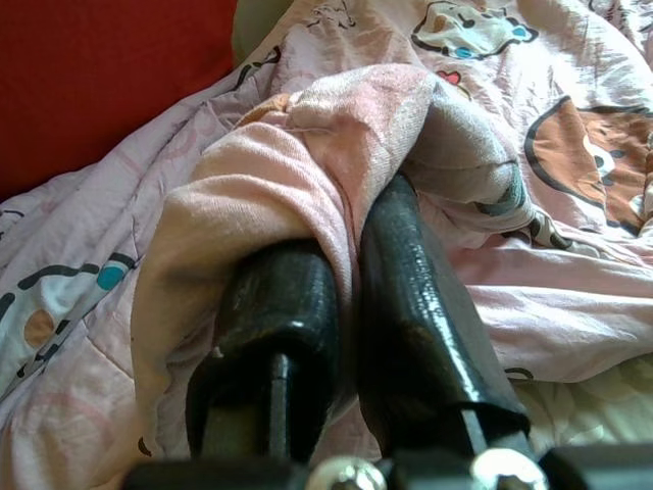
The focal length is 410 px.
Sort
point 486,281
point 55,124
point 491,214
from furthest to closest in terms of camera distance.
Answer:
point 55,124 > point 486,281 > point 491,214

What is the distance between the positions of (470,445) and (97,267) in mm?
444

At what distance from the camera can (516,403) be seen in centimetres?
7.1

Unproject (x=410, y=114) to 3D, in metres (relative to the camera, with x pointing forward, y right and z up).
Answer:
(0.082, 0.018, 0.026)

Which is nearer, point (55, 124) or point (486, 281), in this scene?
point (486, 281)

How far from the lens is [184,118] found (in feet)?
1.879

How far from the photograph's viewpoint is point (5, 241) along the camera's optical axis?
415mm

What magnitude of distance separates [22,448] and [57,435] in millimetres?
34

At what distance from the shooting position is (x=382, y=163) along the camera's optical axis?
71 millimetres

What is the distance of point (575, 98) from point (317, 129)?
1.978ft

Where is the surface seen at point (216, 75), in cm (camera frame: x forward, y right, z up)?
(67.1, -17.5, 27.7)

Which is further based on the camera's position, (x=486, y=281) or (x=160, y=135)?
(x=160, y=135)

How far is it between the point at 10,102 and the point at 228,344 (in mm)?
447

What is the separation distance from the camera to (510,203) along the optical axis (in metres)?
0.115

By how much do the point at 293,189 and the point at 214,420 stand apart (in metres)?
0.042

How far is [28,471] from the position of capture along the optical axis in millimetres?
348

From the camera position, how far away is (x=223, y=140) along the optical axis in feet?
0.269

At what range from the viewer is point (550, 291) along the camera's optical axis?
1.099 feet

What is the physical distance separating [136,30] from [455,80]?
43.6 cm

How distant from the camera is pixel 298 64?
2.039 feet

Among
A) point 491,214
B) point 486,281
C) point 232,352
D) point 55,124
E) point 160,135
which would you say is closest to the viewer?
point 232,352

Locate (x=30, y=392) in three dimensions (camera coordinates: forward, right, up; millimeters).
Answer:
(378, -271, -139)

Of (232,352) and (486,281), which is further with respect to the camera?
(486,281)
